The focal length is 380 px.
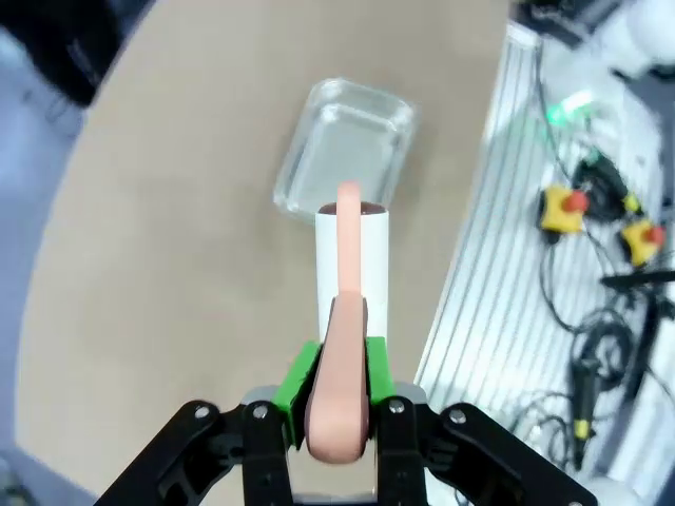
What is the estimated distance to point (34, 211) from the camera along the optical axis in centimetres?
127.1

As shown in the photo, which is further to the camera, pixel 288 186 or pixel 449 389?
pixel 449 389

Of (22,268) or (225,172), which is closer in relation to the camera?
(225,172)

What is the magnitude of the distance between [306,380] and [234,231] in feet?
1.272

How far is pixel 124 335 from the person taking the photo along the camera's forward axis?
1.539ft

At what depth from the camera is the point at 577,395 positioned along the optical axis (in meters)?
0.615

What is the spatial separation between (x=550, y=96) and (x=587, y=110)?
8.8 centimetres

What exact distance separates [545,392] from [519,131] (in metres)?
0.519

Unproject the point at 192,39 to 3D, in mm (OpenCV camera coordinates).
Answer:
(-224, -343, 502)

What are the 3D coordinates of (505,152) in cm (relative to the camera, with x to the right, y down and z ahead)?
(32.7, -20.6, 67.1)

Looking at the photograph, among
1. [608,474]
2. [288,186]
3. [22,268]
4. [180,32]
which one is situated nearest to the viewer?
[288,186]

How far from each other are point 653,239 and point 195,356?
2.786ft

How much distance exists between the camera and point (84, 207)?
1.564ft

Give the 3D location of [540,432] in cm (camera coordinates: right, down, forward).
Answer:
(36.6, 31.1, 56.9)

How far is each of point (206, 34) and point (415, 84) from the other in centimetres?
33.3

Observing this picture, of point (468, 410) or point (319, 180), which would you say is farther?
point (319, 180)

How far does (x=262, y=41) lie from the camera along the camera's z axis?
50.7 cm

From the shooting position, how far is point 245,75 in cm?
50.2

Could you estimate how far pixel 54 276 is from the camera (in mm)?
468

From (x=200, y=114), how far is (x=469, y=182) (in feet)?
1.284

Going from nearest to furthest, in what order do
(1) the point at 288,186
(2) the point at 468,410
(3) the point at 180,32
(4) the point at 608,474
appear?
1. (2) the point at 468,410
2. (1) the point at 288,186
3. (3) the point at 180,32
4. (4) the point at 608,474

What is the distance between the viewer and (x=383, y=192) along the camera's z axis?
0.467 meters

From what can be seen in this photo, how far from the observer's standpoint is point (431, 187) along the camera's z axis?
0.504 metres
